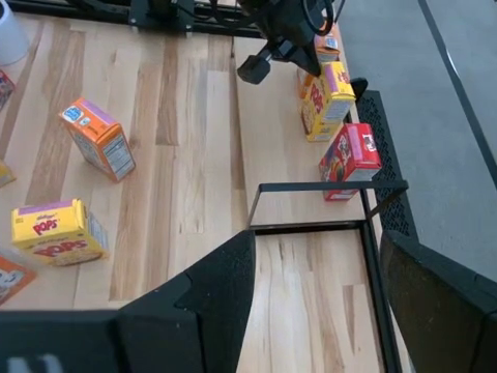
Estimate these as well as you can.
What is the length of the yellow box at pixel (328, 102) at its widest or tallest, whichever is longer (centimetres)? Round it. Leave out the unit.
13
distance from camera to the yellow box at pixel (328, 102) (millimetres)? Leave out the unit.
518
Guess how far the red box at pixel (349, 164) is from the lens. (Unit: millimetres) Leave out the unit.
481
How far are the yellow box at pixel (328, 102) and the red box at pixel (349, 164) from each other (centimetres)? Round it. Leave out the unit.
11
